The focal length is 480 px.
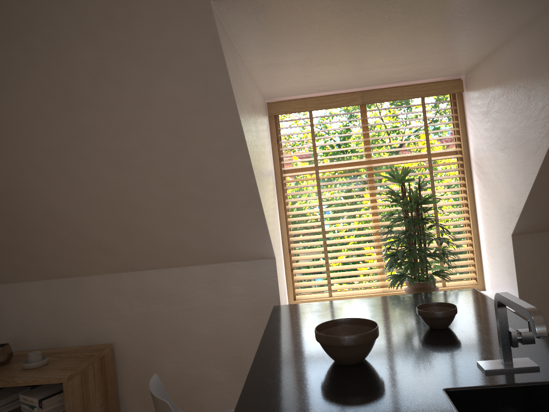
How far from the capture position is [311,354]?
1632mm

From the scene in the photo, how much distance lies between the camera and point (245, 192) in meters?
2.52

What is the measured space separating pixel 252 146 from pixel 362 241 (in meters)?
1.56

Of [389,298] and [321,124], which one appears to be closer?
[389,298]

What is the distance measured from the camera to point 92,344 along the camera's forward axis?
3.12m

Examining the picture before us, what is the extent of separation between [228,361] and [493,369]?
2035mm

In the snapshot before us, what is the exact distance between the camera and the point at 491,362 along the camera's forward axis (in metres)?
1.37

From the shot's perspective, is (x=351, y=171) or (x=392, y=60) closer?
(x=392, y=60)

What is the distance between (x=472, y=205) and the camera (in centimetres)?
351

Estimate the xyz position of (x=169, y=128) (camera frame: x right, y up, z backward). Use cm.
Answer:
(-48, 26, -216)

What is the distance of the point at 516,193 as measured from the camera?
109 inches

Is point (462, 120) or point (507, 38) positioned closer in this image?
point (507, 38)

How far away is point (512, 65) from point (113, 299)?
110 inches

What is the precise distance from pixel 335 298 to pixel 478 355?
2.16m

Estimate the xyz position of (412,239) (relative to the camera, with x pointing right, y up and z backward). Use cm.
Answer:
(93, -36, -319)

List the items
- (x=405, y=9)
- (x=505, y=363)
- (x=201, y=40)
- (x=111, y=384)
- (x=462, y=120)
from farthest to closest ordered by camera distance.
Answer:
1. (x=462, y=120)
2. (x=111, y=384)
3. (x=405, y=9)
4. (x=201, y=40)
5. (x=505, y=363)

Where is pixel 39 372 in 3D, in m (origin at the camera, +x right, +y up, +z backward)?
(-1.31, -1.04, -2.65)

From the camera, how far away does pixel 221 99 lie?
2.05 meters

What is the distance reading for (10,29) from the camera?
1.77 metres

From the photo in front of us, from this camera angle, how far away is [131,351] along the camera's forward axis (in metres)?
3.10

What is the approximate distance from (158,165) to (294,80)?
3.71ft

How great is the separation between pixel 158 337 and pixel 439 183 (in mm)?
2253

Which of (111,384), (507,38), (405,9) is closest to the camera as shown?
(405,9)
